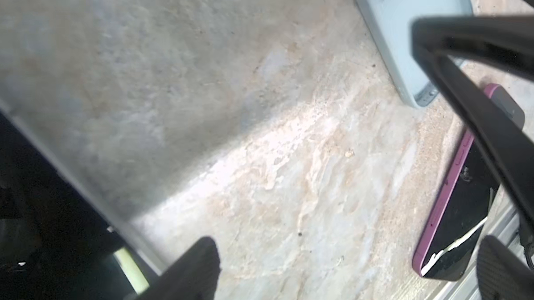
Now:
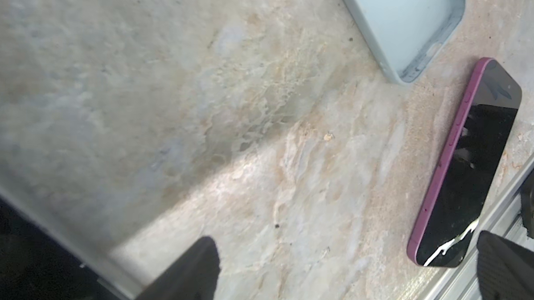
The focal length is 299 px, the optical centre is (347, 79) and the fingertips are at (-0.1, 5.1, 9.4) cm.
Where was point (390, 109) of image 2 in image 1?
[404, 129]
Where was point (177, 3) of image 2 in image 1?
[232, 34]
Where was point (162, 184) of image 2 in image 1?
[208, 192]
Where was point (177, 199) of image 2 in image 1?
[219, 206]
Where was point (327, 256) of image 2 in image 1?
[341, 265]
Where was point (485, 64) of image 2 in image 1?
[493, 89]
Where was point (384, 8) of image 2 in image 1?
[405, 39]
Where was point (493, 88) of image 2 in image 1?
[499, 110]
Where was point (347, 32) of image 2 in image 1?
[371, 59]
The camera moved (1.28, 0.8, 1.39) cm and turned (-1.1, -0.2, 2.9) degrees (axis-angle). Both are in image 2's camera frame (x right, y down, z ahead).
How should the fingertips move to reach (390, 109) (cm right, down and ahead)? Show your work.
In image 1: (404, 129)
Lens distortion: small
Without the rotation = (404, 129) rotated by (1.1, 0.2, -2.9) degrees = (407, 120)
Disparity in x = 407 − 390 = 17 px
Pixels from centre = 407 − 347 = 60 px
Depth = (focal length × move right − pixels from centre × move ahead) / disparity = (299 × 1.28 − 60 × 1.39) / 17 = (382.72 − 83.4) / 17 = 299.32 / 17 = 17.6 cm
Right of the camera ≈ 2.5 cm
Down from the camera ≈ 1.6 cm
Offset = (right, down, depth) − fingertips = (2.5, 1.6, 17.6) − (-0.1, 5.1, 9.4) = (2.6, -3.5, 8.2) cm
Between the fingers? no
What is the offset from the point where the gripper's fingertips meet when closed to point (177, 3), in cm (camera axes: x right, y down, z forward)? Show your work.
In image 1: (232, 34)
Lens distortion: small
Without the rotation = (232, 34) rotated by (1.1, 0.2, -2.9) degrees = (231, 34)
Disparity in x = 231 − 177 = 54 px
Pixels from centre = 231 − 347 = -116 px
Depth = (focal length × move right − pixels from centre × move ahead) / disparity = (299 × 1.28 − (-116) × 1.39) / 54 = (382.72 − (-161.24)) / 54 = 543.96 / 54 = 10.1 cm
Right of the camera ≈ -5.7 cm
Down from the camera ≈ -2.4 cm
Offset = (right, down, depth) − fingertips = (-5.7, -2.4, 10.1) − (-0.1, 5.1, 9.4) = (-5.6, -7.5, 0.7) cm
Between the fingers? no
